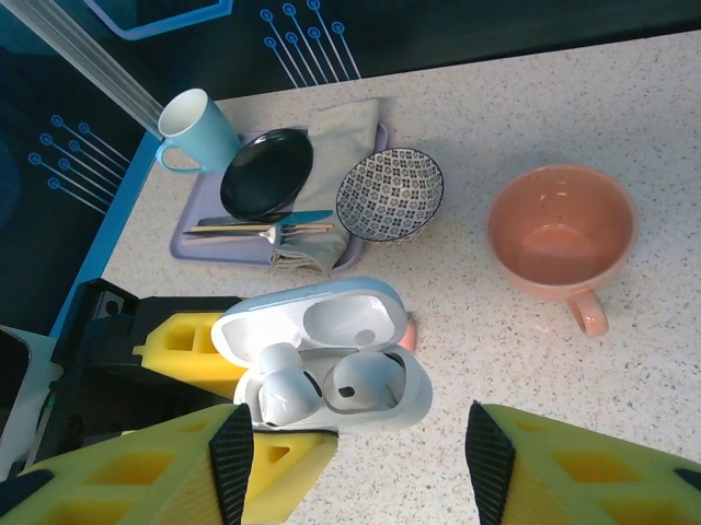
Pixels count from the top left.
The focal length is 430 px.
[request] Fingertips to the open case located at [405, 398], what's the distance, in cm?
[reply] I estimate 3.2 cm.
